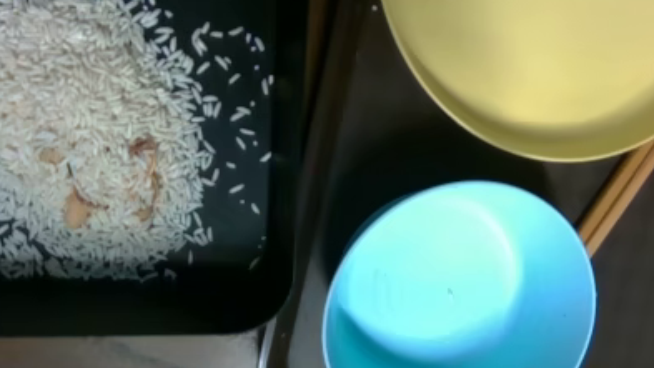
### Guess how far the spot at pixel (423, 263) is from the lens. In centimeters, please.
The depth is 26.2 cm.

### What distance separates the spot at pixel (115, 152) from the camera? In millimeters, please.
Maybe 231 mm.

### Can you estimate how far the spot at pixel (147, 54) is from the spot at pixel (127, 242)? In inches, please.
About 3.2 in.

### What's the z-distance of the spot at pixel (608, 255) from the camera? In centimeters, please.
Somewhere near 27.8 cm.

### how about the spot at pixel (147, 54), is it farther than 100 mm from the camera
yes

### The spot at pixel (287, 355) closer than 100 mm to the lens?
no

